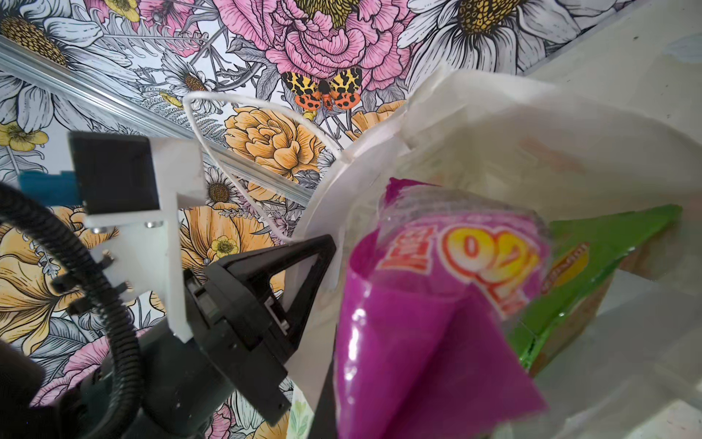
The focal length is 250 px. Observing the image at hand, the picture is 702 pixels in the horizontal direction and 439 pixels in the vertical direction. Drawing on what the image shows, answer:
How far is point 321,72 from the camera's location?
456mm

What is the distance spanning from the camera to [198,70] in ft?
1.598

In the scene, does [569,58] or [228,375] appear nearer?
[228,375]

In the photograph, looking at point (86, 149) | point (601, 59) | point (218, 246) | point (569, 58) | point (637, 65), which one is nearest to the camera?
point (86, 149)

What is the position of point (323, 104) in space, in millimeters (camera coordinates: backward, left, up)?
(-520, 44, 254)

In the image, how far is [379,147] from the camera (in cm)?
15.1

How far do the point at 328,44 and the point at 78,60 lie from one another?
51.5cm

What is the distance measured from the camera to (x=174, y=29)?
16.67 inches

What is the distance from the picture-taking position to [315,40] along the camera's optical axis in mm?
409

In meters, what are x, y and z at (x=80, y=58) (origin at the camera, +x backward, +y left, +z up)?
(-0.492, 0.524, 0.326)

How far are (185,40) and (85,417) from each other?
540 millimetres

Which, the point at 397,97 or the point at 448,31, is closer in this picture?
the point at 448,31

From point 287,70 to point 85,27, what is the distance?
358mm

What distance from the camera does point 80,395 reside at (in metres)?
0.113

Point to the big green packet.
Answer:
(608, 243)

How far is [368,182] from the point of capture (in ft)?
0.578

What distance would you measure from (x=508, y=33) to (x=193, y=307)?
0.511 m

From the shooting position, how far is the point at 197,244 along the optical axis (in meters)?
0.622
